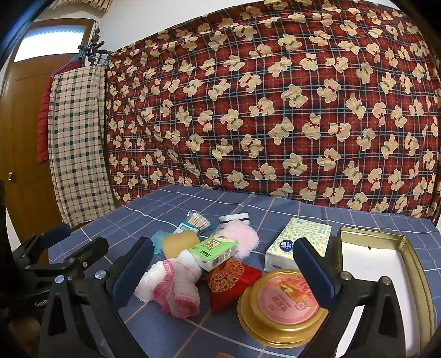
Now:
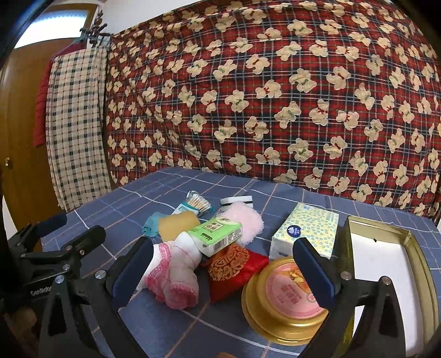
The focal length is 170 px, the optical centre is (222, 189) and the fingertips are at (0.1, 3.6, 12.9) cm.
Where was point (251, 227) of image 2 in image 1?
[247, 243]
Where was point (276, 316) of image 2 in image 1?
[268, 323]
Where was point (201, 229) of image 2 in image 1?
[201, 247]
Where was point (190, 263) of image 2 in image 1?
[192, 277]
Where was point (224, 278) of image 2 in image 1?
[222, 290]
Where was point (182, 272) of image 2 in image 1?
[185, 285]
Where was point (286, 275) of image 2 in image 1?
[277, 286]
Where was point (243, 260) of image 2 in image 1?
[238, 274]
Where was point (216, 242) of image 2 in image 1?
[214, 258]
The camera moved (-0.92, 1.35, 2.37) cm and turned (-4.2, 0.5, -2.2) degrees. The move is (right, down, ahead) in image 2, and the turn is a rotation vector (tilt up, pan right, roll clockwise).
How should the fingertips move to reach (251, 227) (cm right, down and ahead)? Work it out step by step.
In image 1: (247, 243)
Lens distortion: small
With the camera's turn undone = (247, 243) rotated by (4.2, -0.5, 2.2) degrees = (243, 230)
Disparity in x = 243 - 251 = -8 px, too small to triangulate
Depth by eye ≈ 27.4 cm
Right of the camera = (x - centre x) * depth / focal length = (251 - 222) * 27.4 / 170 = 4.7 cm
Down from the camera = (y - centre y) * depth / focal length = (227 - 189) * 27.4 / 170 = 6.1 cm
From the fingertips = (right, down, depth) - fingertips = (4.7, 6.1, 27.4) - (0.1, 3.6, 12.9) = (4.6, 2.5, 14.5) cm
If I closed now, would that point be between the fingertips? no
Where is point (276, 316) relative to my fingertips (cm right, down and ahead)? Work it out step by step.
In image 1: (268, 323)
Lens distortion: too large to triangulate
Depth by eye ≈ 11.5 cm
Right of the camera ≈ 4.8 cm
Down from the camera ≈ 11.4 cm
From the fingertips = (right, down, depth) - fingertips = (4.8, 11.4, 11.5) - (0.1, 3.6, 12.9) = (4.7, 7.8, -1.4) cm
If I closed now, would that point be between the fingertips? no
